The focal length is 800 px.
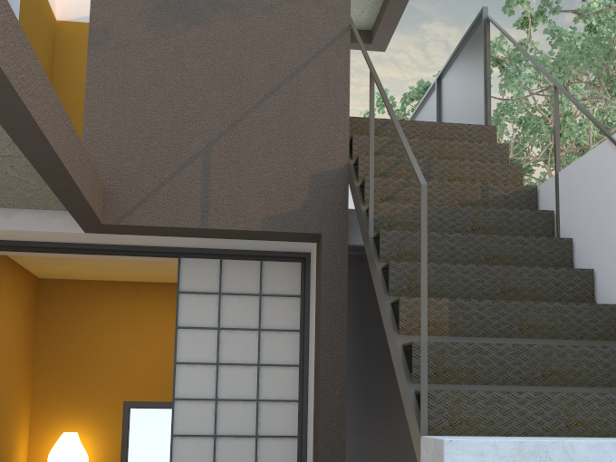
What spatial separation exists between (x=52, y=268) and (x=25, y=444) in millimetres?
1818

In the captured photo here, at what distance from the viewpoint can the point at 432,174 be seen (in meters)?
5.24

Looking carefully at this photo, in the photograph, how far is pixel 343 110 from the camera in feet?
18.1

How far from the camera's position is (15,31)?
3.02m

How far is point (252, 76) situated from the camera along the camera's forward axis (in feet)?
18.0

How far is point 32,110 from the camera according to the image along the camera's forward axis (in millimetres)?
3283

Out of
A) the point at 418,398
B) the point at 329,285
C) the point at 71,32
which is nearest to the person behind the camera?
the point at 418,398

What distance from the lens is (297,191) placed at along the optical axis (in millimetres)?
5360

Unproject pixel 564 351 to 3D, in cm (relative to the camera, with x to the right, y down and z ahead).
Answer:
(116, 54, 356)

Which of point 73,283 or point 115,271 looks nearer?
point 115,271

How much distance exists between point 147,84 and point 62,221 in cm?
108

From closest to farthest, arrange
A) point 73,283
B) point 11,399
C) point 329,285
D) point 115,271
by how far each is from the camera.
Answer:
1. point 329,285
2. point 11,399
3. point 115,271
4. point 73,283

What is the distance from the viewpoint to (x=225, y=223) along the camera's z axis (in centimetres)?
526

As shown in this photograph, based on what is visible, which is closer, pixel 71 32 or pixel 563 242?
pixel 563 242

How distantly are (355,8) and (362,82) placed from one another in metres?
9.76

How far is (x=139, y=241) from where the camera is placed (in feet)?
18.7

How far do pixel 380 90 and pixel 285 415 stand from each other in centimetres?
258

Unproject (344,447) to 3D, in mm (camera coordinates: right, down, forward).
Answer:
(234, 1390, 5033)

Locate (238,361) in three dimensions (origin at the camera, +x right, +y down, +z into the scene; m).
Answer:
(-0.51, 0.96, 5.85)

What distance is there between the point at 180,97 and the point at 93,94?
56 centimetres

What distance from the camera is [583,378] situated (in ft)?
11.6

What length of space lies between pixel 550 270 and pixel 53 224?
3.26 meters
